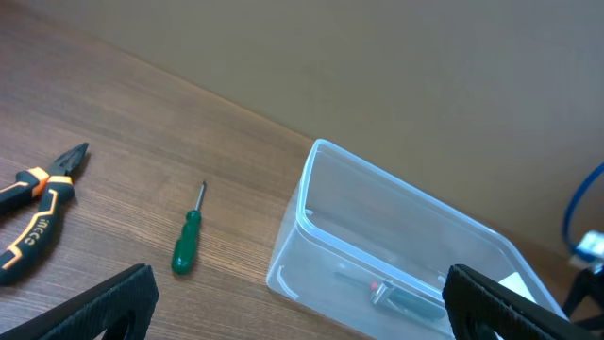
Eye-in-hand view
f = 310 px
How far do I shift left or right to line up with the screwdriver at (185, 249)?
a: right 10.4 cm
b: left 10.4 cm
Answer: b
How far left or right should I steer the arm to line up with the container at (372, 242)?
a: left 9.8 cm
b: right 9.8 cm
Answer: b
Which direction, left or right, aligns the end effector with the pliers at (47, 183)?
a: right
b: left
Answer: b
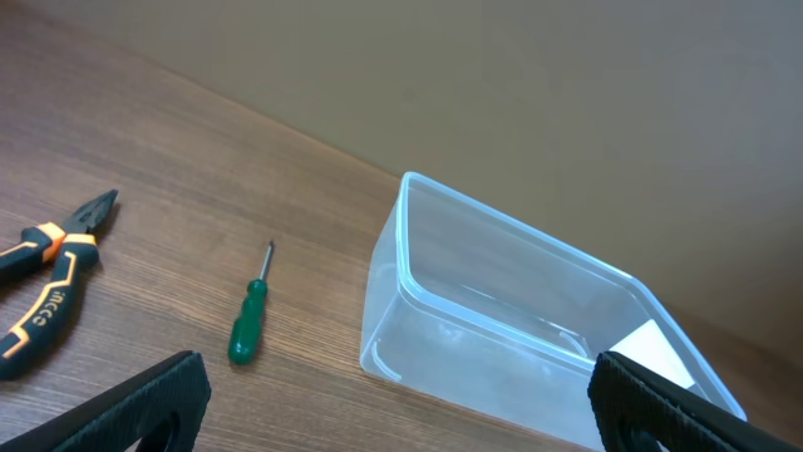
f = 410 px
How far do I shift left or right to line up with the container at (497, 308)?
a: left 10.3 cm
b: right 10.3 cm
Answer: b
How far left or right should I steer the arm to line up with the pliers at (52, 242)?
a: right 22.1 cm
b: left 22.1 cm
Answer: b
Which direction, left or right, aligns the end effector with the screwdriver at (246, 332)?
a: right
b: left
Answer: b
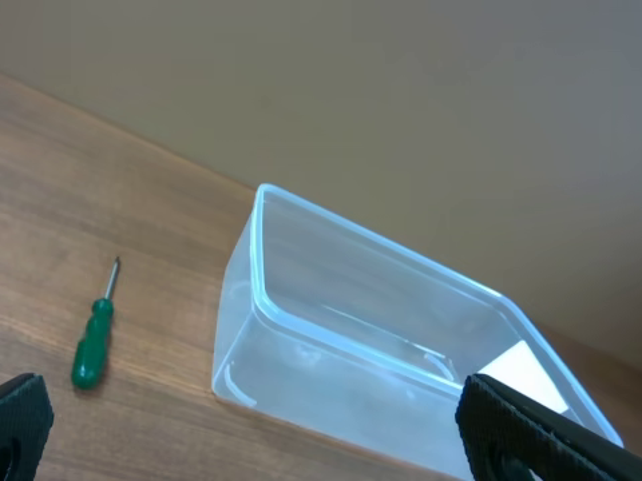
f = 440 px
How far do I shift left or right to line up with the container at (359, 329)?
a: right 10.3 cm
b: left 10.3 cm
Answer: a
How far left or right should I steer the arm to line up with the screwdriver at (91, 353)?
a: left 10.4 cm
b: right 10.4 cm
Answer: a
